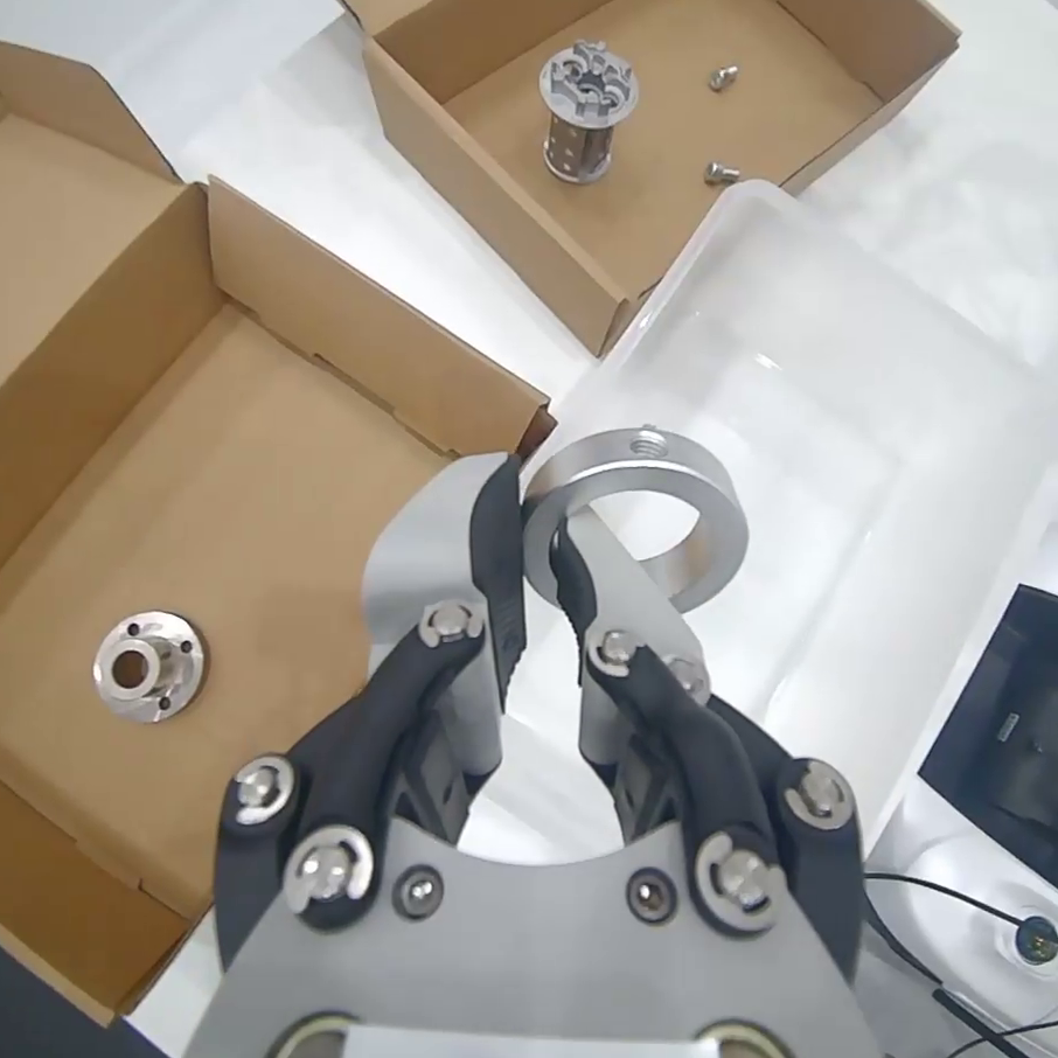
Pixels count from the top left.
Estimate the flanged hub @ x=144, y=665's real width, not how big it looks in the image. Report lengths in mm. 54 millimeters
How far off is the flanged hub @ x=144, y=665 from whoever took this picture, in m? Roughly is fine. 0.29 meters
